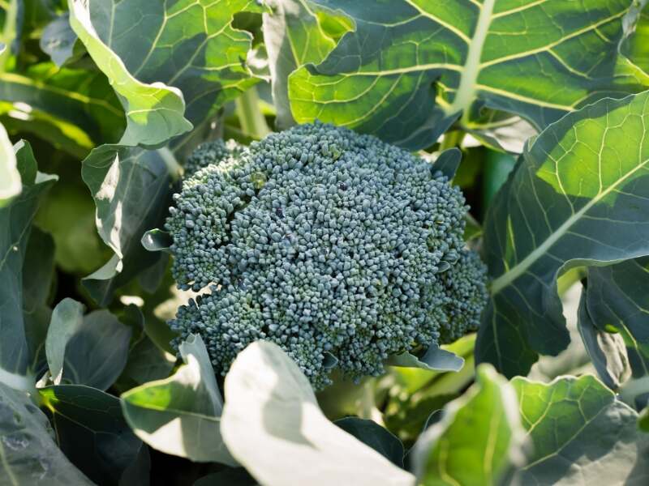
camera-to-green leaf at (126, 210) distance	51.4 cm.
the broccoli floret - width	15.5 cm.
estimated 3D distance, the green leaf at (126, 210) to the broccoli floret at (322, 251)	10.6 cm.
